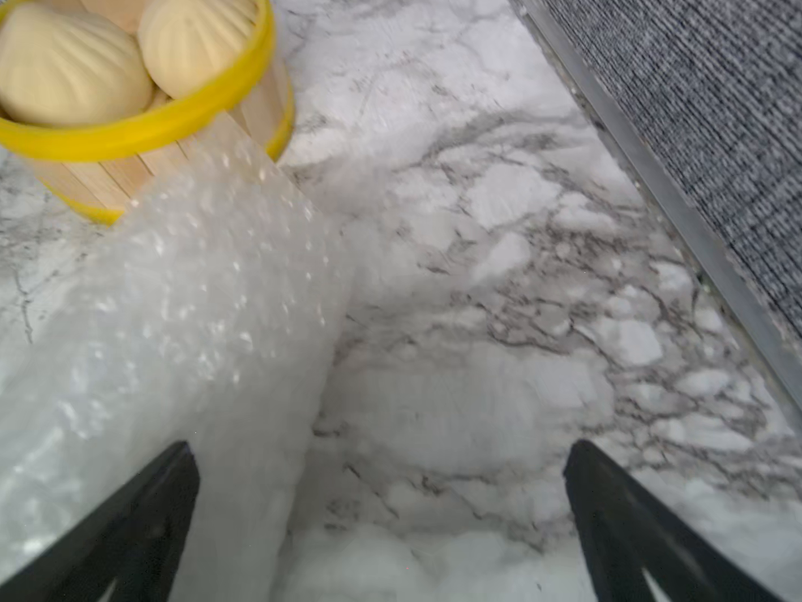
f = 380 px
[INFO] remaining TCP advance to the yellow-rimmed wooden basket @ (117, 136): 4.4in
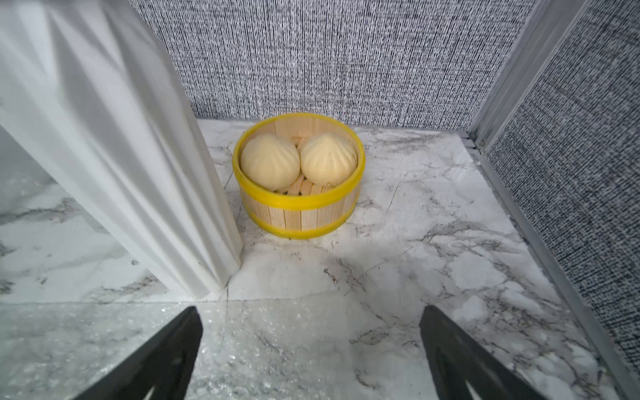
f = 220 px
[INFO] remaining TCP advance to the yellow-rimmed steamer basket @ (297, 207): 5.2in
